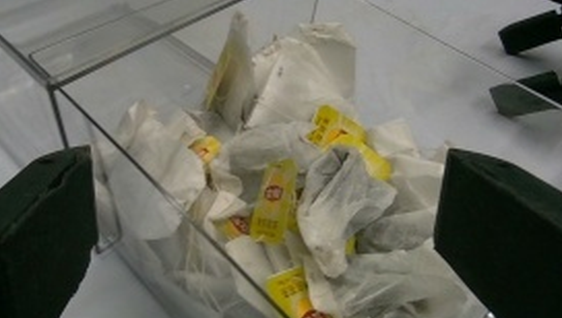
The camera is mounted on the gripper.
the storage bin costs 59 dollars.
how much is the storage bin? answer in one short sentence the storage bin costs 59 dollars.
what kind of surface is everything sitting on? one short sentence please it's all on a plain, pale grey or white surface.
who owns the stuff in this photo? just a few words can't tell from the photo
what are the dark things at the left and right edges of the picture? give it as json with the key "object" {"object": "gripper fingers"}
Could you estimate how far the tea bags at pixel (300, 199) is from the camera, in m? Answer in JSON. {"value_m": 0.178}
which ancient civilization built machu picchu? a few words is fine the inca
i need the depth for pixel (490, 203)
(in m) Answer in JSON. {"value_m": 0.086}
